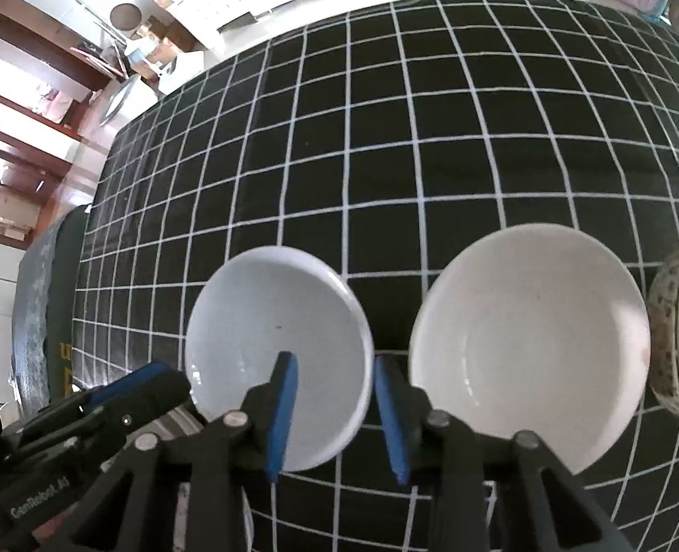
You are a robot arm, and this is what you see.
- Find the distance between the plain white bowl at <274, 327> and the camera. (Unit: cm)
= 18.8
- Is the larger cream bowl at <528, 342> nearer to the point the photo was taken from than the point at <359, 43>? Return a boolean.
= True
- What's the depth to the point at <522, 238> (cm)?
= 10.9
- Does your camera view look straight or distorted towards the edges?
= Distorted, with curved lines
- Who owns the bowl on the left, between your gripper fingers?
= Can't tell from the photo
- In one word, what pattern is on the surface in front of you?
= Grid
